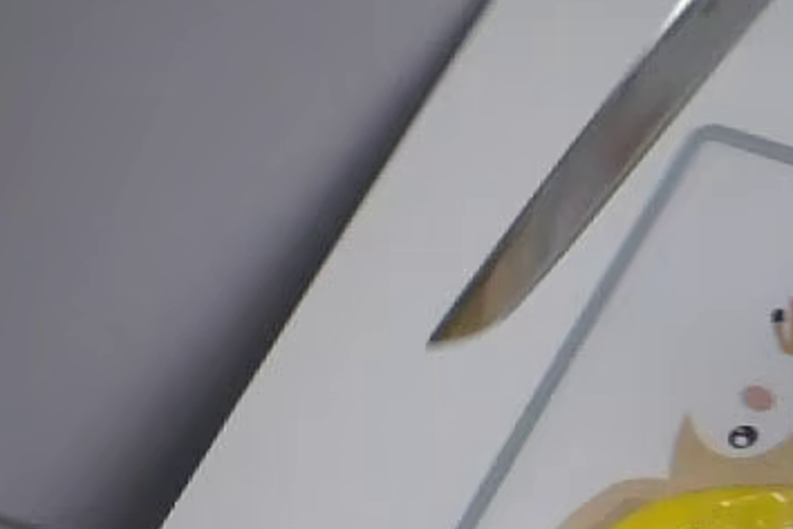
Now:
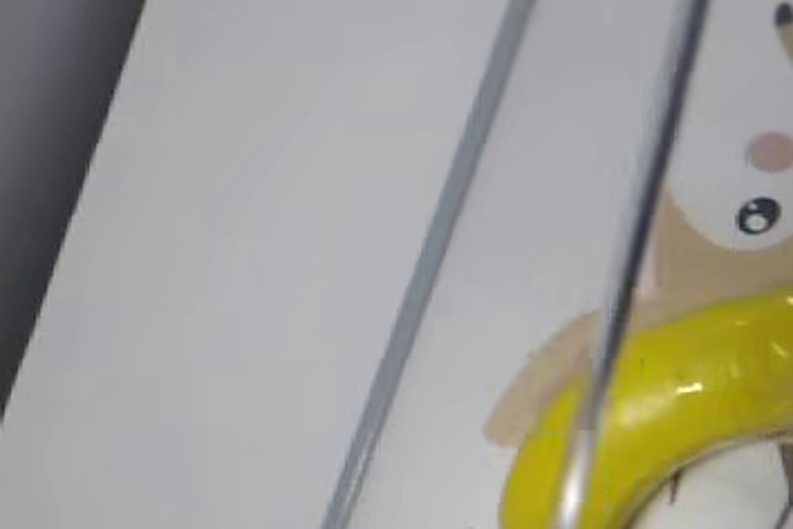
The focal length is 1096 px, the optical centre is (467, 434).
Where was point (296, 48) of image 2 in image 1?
[447, 275]
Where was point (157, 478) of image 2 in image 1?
out of view
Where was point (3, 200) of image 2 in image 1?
[213, 341]
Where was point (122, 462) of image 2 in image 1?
out of view
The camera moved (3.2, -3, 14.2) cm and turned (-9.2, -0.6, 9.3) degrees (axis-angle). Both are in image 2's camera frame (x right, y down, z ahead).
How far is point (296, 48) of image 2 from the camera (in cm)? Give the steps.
Match in image 1: (447, 275)
Lens distortion: small
Corrected for the turn = (447, 275) rotated by (9.2, 0.6, -9.3) degrees = (417, 95)
Disparity in x = 417 - 296 = 121 px
Pixels from centre = 417 - 467 = -50 px
Depth = (focal length · move right - pixels from centre · move ahead) / disparity = (1096 · 3.2 - (-50) · 14.2) / 121 = (3507.2 - (-710)) / 121 = 4217.2 / 121 = 34.9 cm
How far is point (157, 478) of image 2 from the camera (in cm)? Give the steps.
Match in image 1: out of view, so can't triangulate
Depth by eye ≈ 36.9 cm
